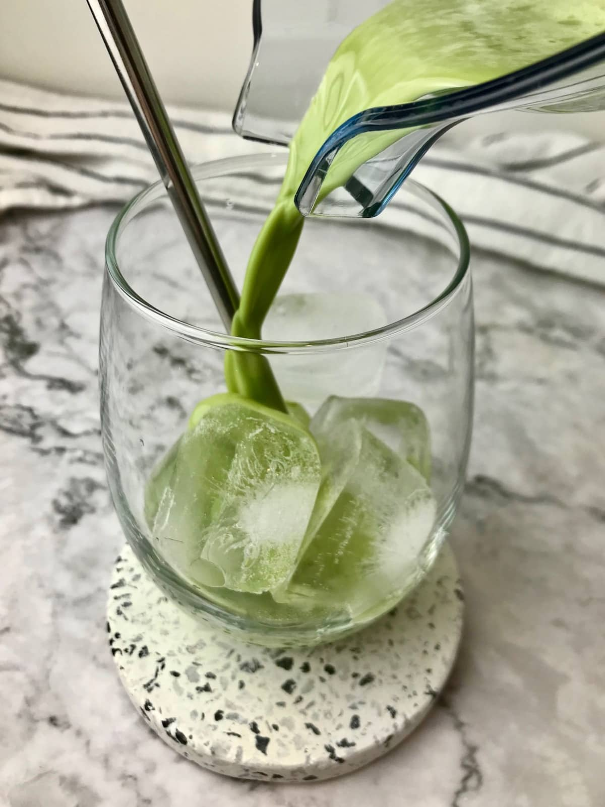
Prompt: Farther one, the glass rim or the terrazzo coaster near <282, 685>?
Response: the terrazzo coaster

Prompt: How wide is the stemless wine glass near <342, 424> where the fingers would close on it?
Response: approximately 0.093 m

Prompt: Determine whether the large ice cube near <236, 496> is narrower than 0.02 m. Yes or no?
Response: no

Prompt: how long is the terrazzo coaster near <282, 685>
Response: approximately 0.083 m

Prompt: What depth would a depth sensor at the camera report for the large ice cube near <236, 496>?
Response: approximately 0.256 m

Prompt: how long the ice cube near <365, 532> is?
Response: approximately 0.043 m

